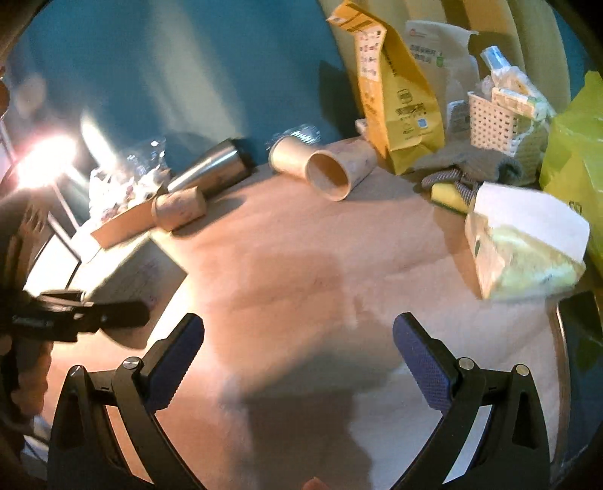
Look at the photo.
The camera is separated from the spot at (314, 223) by 29.0cm.
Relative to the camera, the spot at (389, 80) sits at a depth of 22.3cm.
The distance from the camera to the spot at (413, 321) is 9.5cm.
